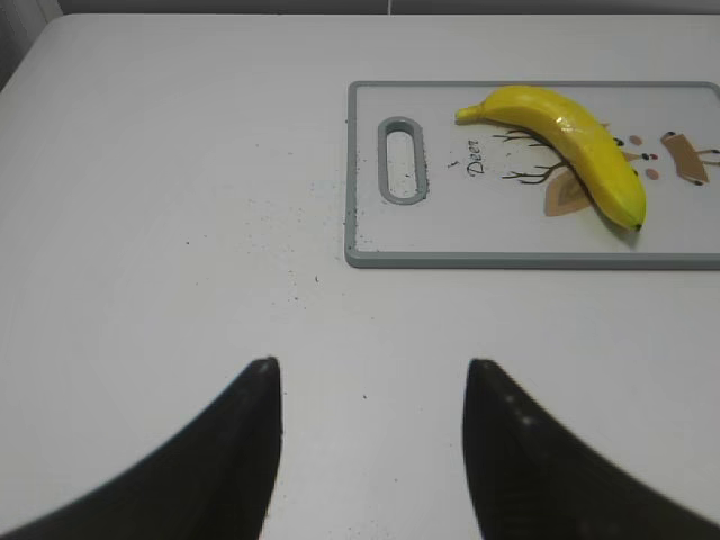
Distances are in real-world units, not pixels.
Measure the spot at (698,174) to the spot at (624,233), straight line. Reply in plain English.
Straight line: 9.9 cm.

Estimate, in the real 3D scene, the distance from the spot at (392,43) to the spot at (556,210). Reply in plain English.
Somewhere around 28.5 cm.

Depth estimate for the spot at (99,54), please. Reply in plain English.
Around 61.4 cm.

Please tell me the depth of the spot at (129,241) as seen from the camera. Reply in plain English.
I'd say 44.0 cm.

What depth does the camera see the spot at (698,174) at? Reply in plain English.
About 46.1 cm.

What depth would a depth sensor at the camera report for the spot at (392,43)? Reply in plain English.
Its depth is about 60.7 cm.

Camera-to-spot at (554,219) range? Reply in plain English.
Approximately 43.5 cm.

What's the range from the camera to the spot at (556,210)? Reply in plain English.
That's 44.1 cm.

